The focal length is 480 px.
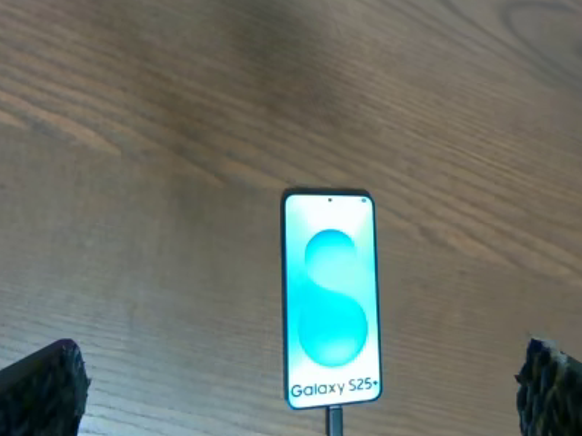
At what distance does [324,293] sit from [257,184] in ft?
0.315

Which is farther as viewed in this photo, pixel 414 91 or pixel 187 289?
pixel 414 91

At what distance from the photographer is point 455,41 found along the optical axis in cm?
42.9

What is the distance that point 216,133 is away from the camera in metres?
0.355

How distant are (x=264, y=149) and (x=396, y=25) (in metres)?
0.171

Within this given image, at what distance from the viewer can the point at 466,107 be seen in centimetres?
42.3

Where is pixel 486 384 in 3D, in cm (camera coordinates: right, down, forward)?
(16.4, 14.0, 39.3)

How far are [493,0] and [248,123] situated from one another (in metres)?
0.284

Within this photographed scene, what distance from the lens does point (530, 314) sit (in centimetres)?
41.4

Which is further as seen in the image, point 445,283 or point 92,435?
point 445,283

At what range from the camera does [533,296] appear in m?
0.418

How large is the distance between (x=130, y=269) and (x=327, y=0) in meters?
0.269

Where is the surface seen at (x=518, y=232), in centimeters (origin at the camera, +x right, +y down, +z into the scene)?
(20.7, 1.3, 42.2)

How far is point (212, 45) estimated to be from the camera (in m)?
0.363

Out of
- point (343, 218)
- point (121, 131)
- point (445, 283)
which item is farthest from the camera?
point (445, 283)

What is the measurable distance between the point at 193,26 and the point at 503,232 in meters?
0.315

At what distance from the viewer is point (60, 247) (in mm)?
316

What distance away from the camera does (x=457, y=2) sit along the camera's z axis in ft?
1.430

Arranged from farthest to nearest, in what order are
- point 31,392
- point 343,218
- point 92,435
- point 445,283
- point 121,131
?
point 445,283
point 343,218
point 121,131
point 92,435
point 31,392

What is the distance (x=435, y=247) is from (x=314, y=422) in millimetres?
169

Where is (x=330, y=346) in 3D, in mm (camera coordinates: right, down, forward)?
(30, 95, 352)

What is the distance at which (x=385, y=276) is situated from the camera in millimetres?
379

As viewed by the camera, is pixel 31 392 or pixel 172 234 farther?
pixel 172 234
